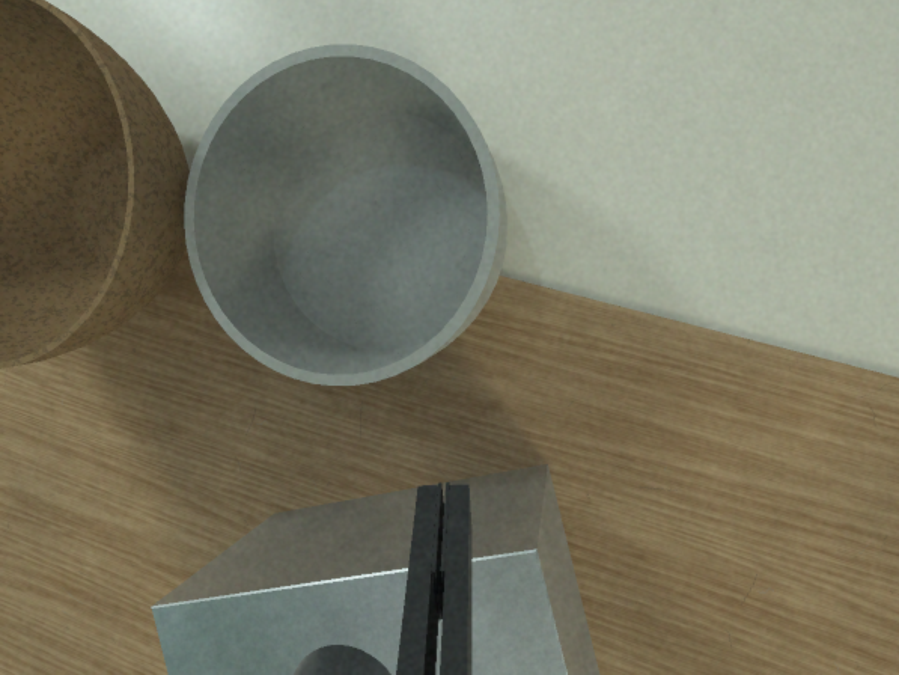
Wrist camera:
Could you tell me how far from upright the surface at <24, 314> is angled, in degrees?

30 deg

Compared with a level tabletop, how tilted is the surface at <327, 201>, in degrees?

0 deg

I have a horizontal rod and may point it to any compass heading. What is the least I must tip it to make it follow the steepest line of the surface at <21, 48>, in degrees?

65 deg

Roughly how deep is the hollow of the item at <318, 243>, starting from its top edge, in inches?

1.6 in

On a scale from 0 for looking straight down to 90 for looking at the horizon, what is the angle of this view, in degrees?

15 deg

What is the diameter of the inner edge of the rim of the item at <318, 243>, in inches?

4.1 in

